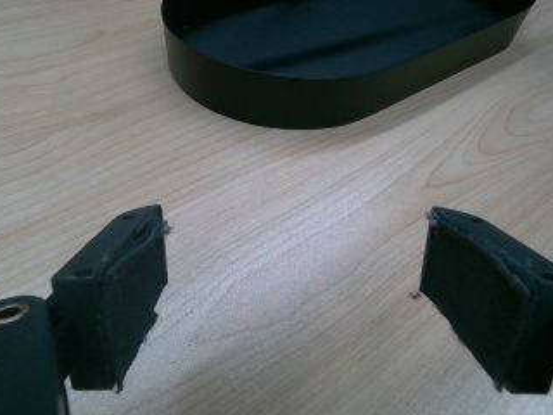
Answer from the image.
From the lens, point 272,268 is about 0.15 m away.
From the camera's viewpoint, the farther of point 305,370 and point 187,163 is point 187,163.
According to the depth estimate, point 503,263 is 0.07 m from the camera.
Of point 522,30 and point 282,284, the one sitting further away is point 522,30.
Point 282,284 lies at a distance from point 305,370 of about 0.03 m.
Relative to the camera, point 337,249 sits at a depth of 0.16 m.
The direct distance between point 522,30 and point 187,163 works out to 0.30 m.
